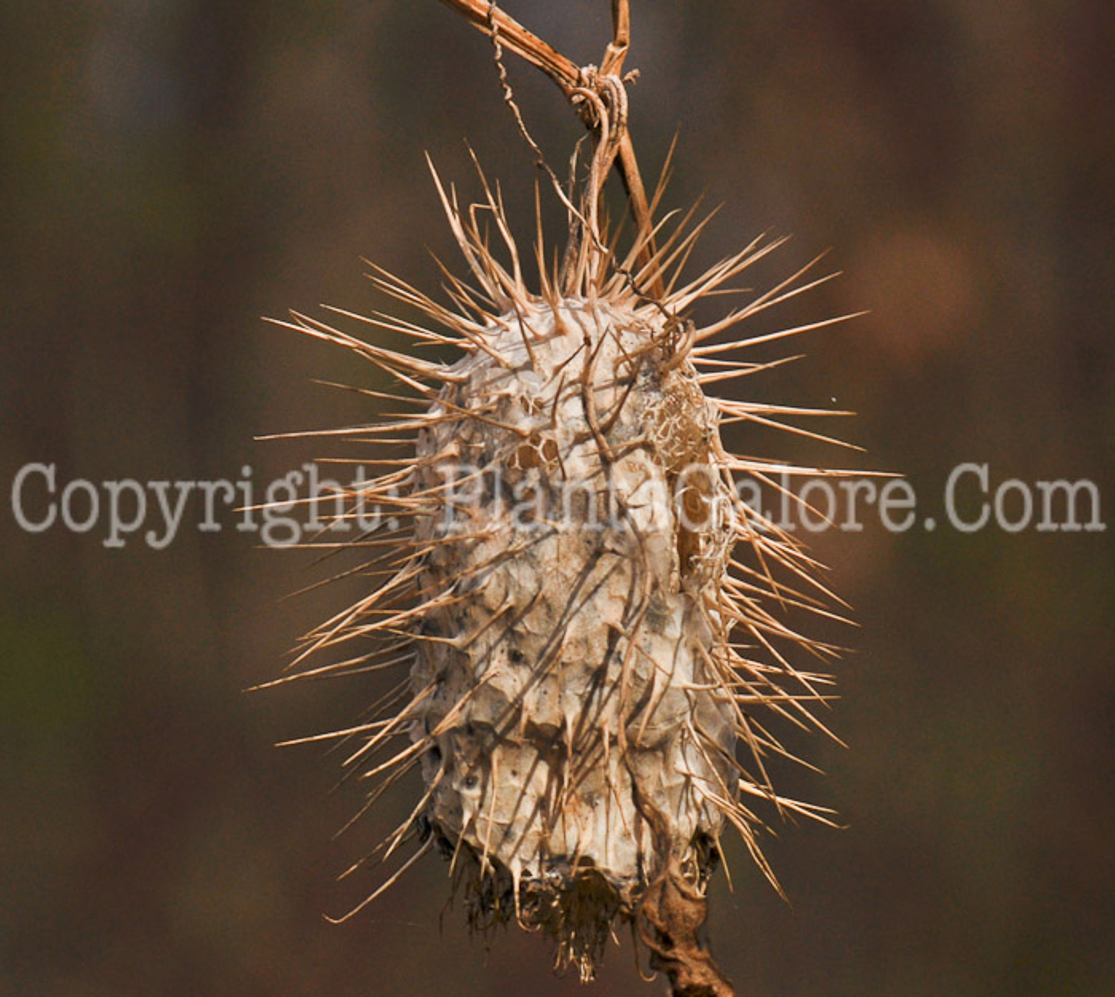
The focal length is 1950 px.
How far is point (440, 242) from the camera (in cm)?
19.5
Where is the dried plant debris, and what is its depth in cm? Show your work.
Location: (579, 593)
Opposite edges: (489, 191), (591, 969)
Size in the image = sqrt((591 - 489)^2 + (969 - 191)^2) = 785 px
Actual size ≈ 6.3 cm
Depth = focal length * actual size / size in the image = 1950 * 6.3 / 785 = 15.6 cm
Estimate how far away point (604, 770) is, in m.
0.15
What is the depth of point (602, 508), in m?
0.15
